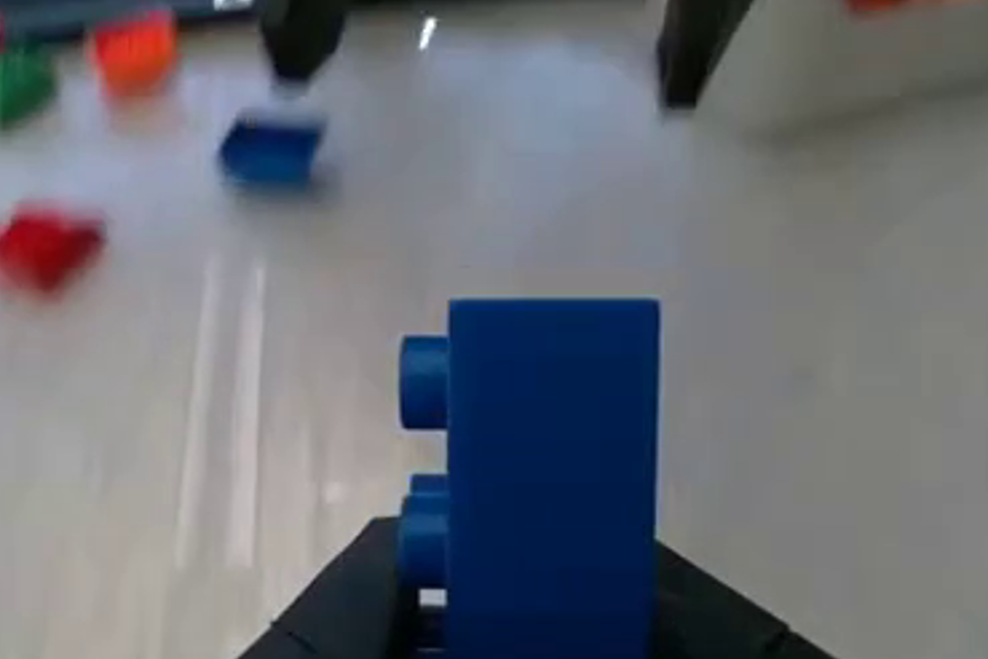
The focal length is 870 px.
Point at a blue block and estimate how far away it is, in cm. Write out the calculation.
Position in the image: (550, 403)
Endpoints: (448, 594), (651, 594)
Apparent size = 651 − 448 = 203 px
Physical size ≈ 1.8 cm
Distance from the camera = focal length × physical size / apparent size = 870 × 1.8 / 203 = 7.7 cm
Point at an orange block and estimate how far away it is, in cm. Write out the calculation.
Position in the image: (132, 46)
Endpoints: (98, 67), (176, 45)
Apparent size = √((176 − 98)² + (67 − 45)²) = 81 px
Physical size ≈ 4.5 cm
Distance from the camera = focal length × physical size / apparent size = 870 × 4.5 / 81 = 48.3 cm
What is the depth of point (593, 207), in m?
0.399
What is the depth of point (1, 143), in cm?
48.1
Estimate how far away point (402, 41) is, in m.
0.500
